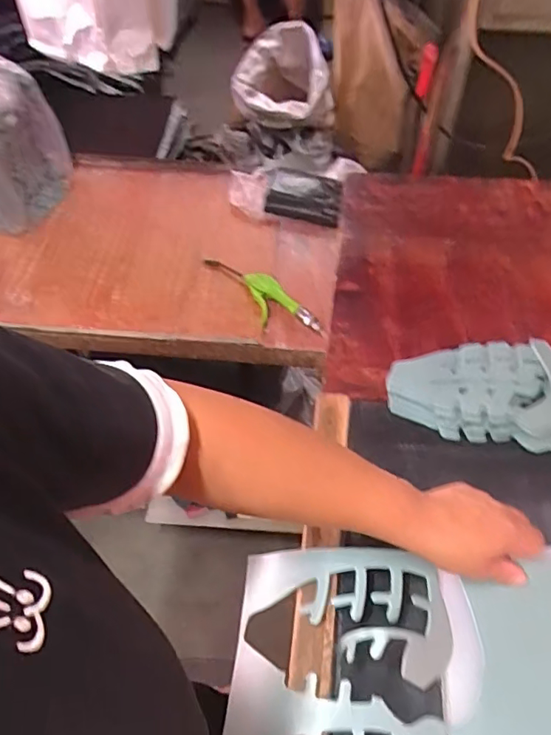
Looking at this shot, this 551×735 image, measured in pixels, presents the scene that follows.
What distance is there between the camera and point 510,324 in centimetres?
63.3

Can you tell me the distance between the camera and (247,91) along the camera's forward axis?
7.440ft

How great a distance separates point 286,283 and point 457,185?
366 millimetres

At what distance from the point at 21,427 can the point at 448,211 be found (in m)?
0.687

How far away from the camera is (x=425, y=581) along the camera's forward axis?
422mm

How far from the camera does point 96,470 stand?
0.285 m

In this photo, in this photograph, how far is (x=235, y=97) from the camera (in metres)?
2.329

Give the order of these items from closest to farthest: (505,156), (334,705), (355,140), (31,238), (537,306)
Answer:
(334,705) → (537,306) → (31,238) → (505,156) → (355,140)

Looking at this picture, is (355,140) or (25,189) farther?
(355,140)

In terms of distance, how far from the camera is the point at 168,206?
1.178 metres

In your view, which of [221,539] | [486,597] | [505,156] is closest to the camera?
[486,597]

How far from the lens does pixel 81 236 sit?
1.122 m

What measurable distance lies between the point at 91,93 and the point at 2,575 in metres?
2.560

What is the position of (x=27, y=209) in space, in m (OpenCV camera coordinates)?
(-0.471, -0.289, 1.131)

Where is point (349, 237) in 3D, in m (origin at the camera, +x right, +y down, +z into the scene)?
(0.103, -0.169, 0.772)

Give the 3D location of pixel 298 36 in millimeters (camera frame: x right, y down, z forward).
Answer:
(87, -1126, 2122)

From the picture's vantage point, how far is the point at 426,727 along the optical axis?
354 mm

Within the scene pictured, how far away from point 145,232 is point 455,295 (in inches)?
28.20

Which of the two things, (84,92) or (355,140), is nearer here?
(355,140)

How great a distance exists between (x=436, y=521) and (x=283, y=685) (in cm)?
17.4

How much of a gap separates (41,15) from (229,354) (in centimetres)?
50.4

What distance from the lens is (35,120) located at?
3.660 ft

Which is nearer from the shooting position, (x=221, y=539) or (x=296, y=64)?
(x=221, y=539)
